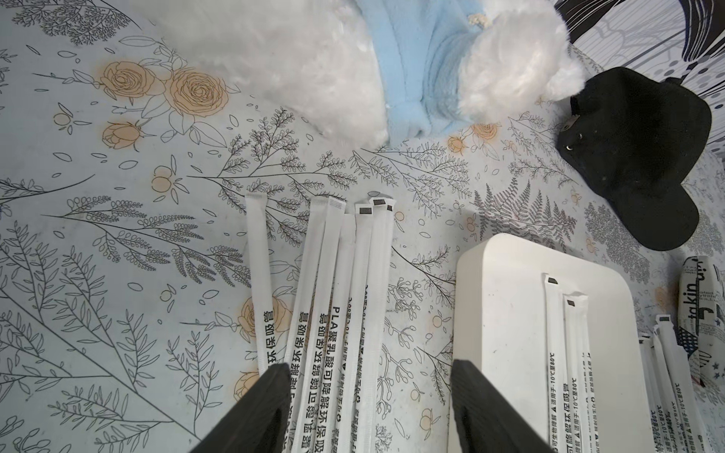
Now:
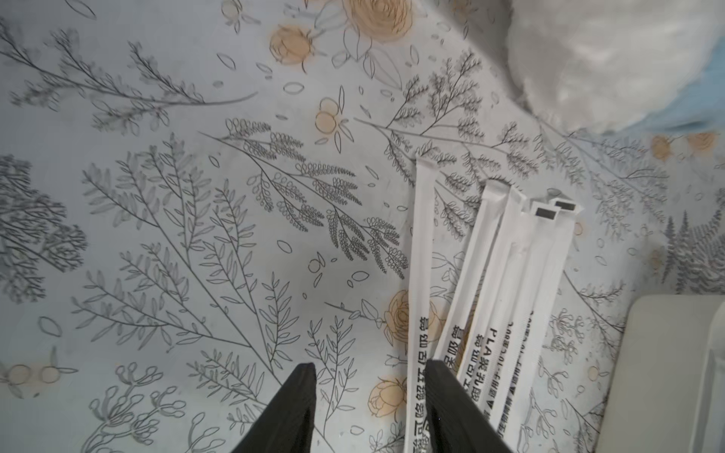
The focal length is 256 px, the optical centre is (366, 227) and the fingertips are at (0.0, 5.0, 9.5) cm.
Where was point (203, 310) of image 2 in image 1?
[60, 356]
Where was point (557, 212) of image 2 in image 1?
[373, 208]
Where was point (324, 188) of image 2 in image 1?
[167, 233]
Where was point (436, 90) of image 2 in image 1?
[257, 142]
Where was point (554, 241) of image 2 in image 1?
[374, 229]
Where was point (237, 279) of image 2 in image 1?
[92, 322]
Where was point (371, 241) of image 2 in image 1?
[216, 265]
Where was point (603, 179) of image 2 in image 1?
[414, 175]
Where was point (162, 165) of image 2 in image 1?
[8, 248]
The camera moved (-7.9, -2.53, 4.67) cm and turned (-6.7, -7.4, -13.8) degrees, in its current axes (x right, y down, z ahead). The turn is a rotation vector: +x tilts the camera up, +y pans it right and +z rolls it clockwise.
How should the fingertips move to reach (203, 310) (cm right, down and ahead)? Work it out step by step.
Same point in image 1: (60, 356)
Lens distortion: small
With the camera's turn undone = (60, 356) rotated by (6.7, 7.4, 13.8) degrees = (123, 247)
Shift in x = 123 - 203 = -80 px
Pixels from centre = 123 - 366 = -243 px
Depth = (focal length * move right - pixels from centre * move ahead) / shift = (256 * (-7.9) - (-243) * 4.67) / (-80) = (-2022.4 - (-1134.81)) / (-80) = -887.59 / (-80) = 11.1 cm
Right of the camera: about -7.1 cm
Down from the camera: about 3.4 cm
From the fingertips = (right, down, depth) - fingertips = (-7.1, 3.4, 11.1) - (0.0, 5.0, 9.5) = (-7.1, -1.6, 1.6) cm
Between the fingers? no
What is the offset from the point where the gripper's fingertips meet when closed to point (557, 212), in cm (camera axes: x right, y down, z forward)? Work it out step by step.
Same point in image 1: (373, 208)
Lens distortion: small
With the camera's turn undone = (373, 208) rotated by (6.7, 7.4, 13.8) degrees = (415, 184)
Shift in x = 415 - 557 = -142 px
Pixels from centre = 415 - 366 = 49 px
Depth = (focal length * move right - pixels from centre * move ahead) / shift = (256 * (-7.9) - 49 * 4.67) / (-142) = (-2022.4 - 228.83) / (-142) = -2251.23 / (-142) = 15.9 cm
Right of the camera = (x - centre x) * depth / focal length = (557 - 366) * 15.9 / 256 = 11.9 cm
Down from the camera = (y - centre y) * depth / focal length = (212 - 227) * 15.9 / 256 = -0.9 cm
From the fingertips = (right, down, depth) - fingertips = (11.9, -0.9, 15.9) - (0.0, 5.0, 9.5) = (11.9, -5.9, 6.4) cm
Between the fingers? no
